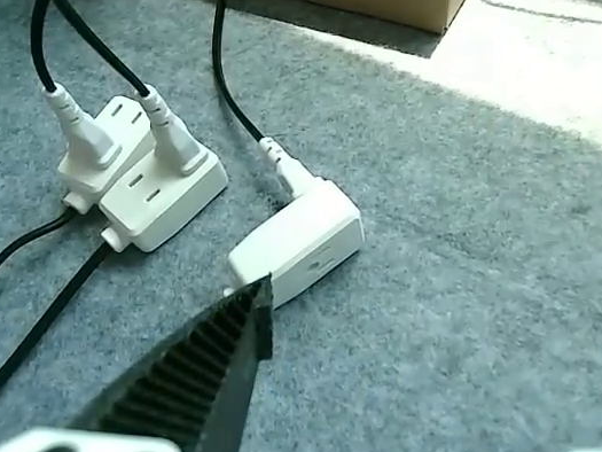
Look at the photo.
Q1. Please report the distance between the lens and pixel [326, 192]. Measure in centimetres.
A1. The camera is separated from pixel [326, 192] by 18.6 cm.

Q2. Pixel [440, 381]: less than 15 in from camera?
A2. Yes

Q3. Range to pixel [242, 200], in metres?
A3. Measured from the camera, pixel [242, 200] is 0.223 m away.

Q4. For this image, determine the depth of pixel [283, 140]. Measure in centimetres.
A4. The camera is separated from pixel [283, 140] by 23.5 cm.

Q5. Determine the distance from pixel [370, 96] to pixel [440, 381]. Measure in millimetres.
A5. The real-world distance between pixel [370, 96] and pixel [440, 381] is approximately 131 mm.

